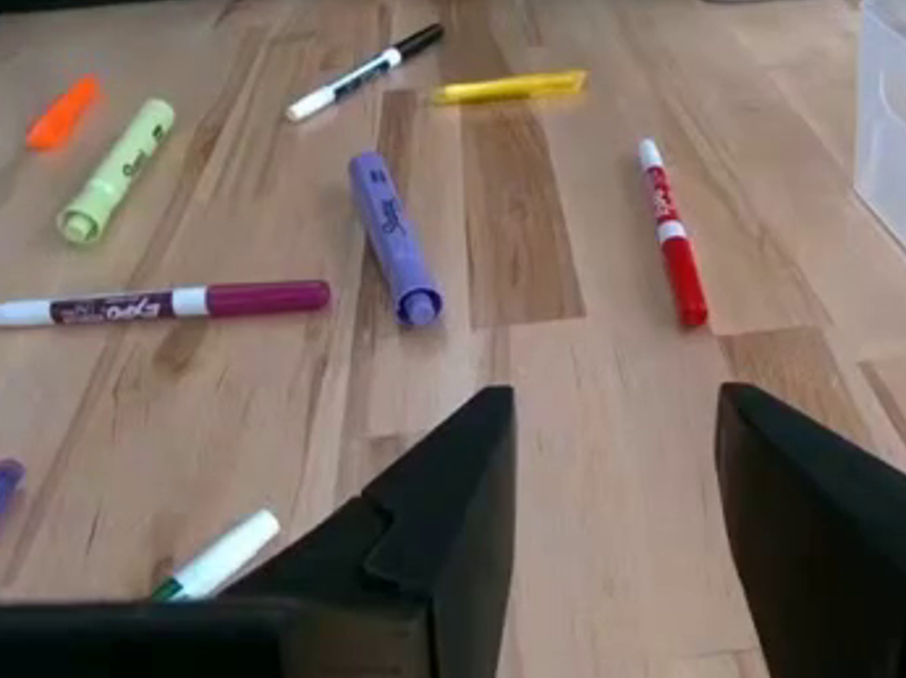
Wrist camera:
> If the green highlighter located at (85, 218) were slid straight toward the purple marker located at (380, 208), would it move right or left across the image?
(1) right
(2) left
1
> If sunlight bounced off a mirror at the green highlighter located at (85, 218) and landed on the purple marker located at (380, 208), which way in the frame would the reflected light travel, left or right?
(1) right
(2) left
1
